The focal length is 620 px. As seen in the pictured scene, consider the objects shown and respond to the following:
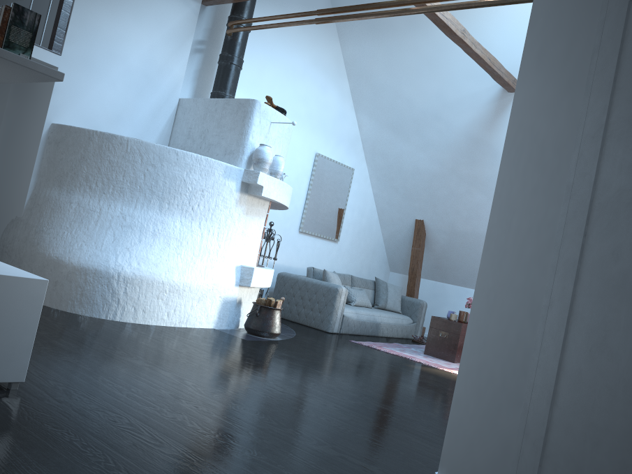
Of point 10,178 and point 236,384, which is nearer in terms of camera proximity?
point 236,384

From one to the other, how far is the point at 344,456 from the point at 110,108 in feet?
15.3

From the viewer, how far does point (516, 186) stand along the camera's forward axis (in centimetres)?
258

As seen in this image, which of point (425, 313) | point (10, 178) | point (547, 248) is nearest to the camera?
point (547, 248)

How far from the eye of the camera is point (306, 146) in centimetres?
892

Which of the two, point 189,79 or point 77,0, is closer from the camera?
point 77,0

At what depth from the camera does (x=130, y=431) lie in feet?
8.42

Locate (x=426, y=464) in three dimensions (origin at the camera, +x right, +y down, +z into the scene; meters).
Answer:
(0.53, 1.10, 3.03)

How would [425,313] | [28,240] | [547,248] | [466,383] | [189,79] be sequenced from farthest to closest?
[425,313] > [189,79] > [28,240] > [466,383] > [547,248]

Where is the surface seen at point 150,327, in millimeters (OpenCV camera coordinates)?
(-1412, 768, 5288)

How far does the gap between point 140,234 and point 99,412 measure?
2.94 meters

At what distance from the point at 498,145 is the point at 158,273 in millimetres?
5159

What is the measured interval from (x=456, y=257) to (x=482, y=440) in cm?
778

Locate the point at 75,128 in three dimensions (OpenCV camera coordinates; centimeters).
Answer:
(-222, -101, 569)

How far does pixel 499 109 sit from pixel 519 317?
6.40 meters

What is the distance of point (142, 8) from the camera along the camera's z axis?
638 cm

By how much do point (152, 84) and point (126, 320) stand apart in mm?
2704

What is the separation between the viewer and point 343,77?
9356mm

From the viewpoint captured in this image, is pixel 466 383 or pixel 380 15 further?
pixel 380 15

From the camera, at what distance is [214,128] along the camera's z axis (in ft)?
21.1

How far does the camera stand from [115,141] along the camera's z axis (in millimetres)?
5608

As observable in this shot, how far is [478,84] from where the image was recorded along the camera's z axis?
8.13 m

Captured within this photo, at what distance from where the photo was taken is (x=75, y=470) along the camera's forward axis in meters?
2.06
